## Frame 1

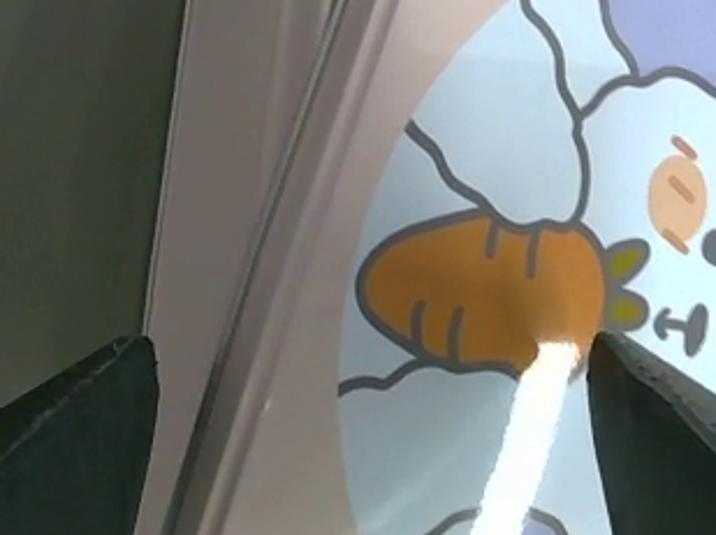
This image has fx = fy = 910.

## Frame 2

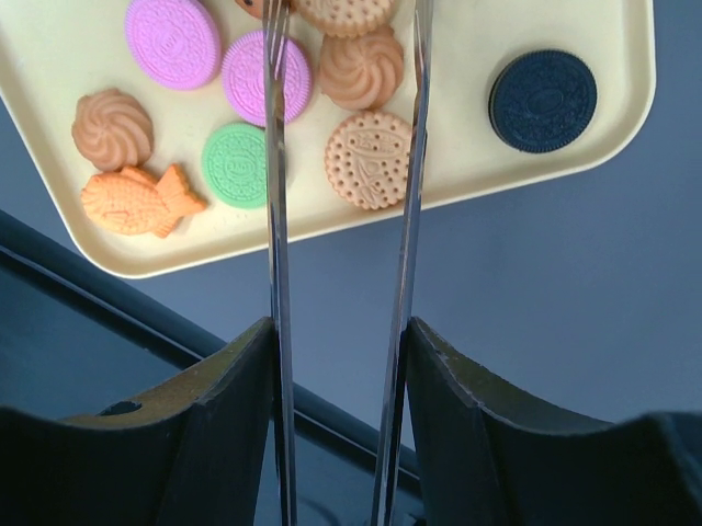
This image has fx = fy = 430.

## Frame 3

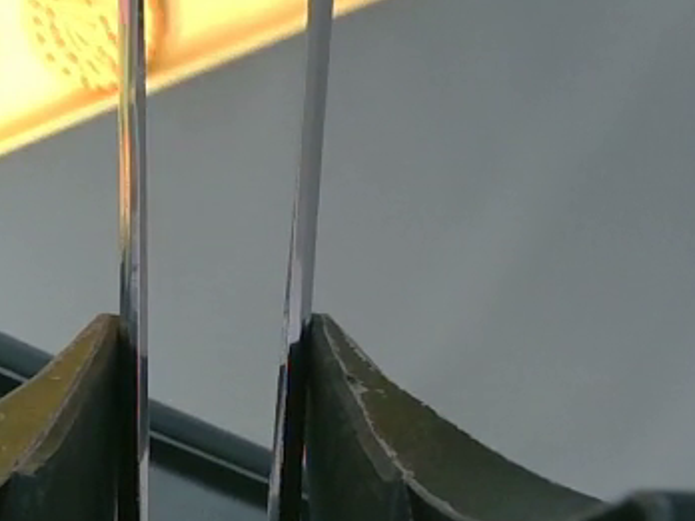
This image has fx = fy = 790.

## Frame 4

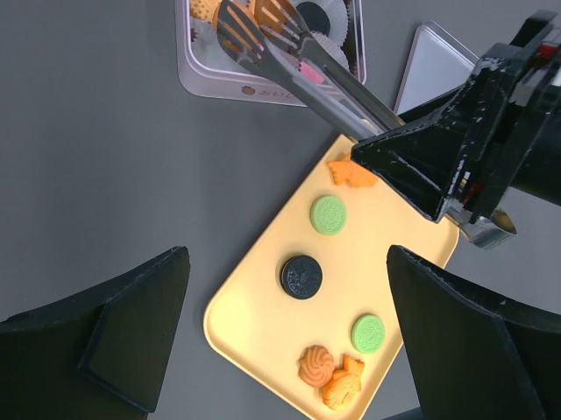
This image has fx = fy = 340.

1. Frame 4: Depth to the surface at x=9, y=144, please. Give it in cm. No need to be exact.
27 centimeters
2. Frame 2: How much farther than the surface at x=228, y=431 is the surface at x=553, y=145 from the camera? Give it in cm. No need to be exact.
12 centimeters
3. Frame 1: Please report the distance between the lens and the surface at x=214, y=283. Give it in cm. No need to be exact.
16 centimeters
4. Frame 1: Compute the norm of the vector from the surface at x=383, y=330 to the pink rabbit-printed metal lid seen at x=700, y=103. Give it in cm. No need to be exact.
8 centimeters
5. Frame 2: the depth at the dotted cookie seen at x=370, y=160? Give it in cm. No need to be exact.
21 centimeters
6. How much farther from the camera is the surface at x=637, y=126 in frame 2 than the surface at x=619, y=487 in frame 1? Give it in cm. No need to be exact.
7 centimeters
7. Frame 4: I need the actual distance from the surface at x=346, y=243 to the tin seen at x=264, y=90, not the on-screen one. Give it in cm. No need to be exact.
19 centimeters
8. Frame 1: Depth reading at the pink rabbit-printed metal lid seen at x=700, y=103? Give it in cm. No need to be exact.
16 centimeters
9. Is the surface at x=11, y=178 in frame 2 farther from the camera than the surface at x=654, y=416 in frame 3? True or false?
false
